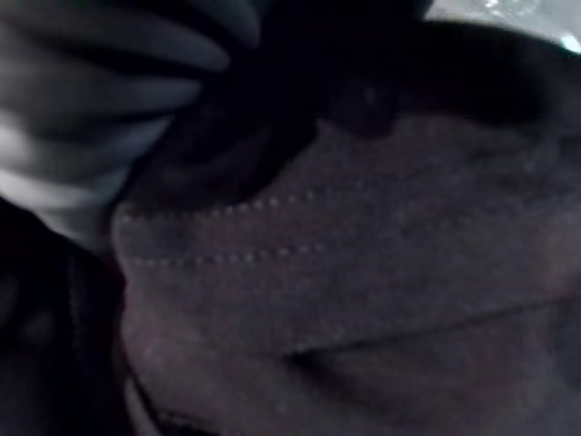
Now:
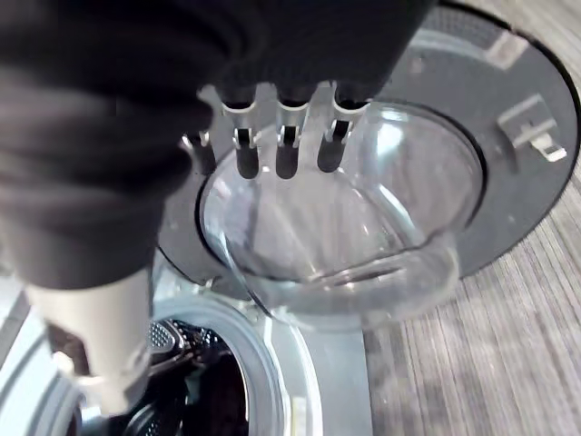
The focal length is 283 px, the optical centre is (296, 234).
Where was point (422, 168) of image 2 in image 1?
moved
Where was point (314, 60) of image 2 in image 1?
moved
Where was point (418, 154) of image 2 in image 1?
moved
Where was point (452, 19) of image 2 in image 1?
moved
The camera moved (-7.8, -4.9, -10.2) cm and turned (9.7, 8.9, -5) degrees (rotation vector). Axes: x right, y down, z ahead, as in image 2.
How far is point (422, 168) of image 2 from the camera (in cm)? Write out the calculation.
In image 1: it moved, so can't triangulate
Depth: about 5.9 cm
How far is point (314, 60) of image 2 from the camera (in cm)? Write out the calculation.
In image 1: it moved, so can't triangulate
Depth: about 6.5 cm
